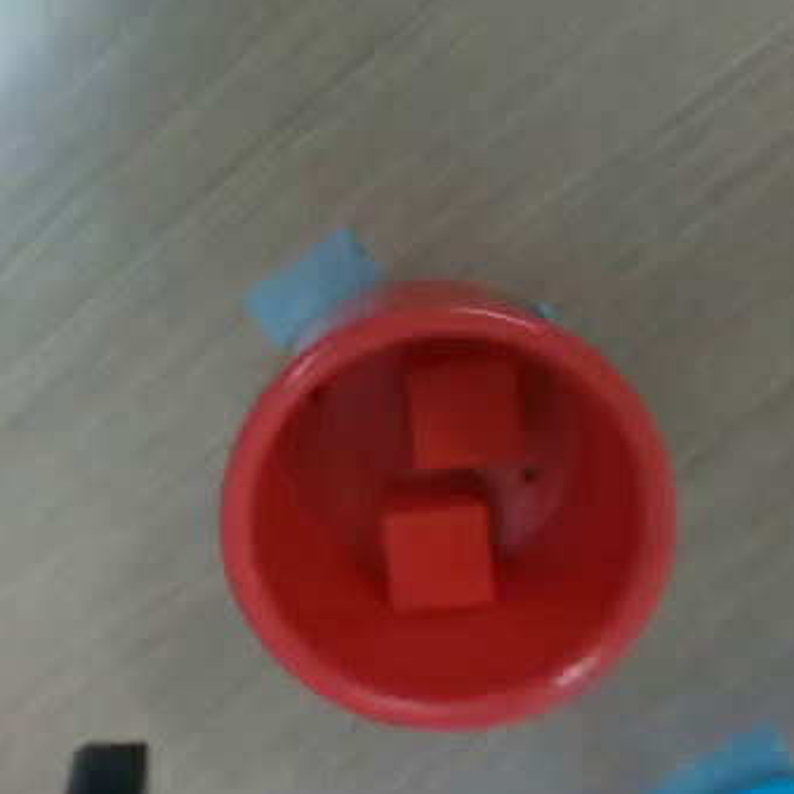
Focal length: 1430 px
**I need the width of the red bin at (451, 660).**
9.4 cm.

**How far from the camera would you say the red bin at (451, 660) is?**
33.6 cm.

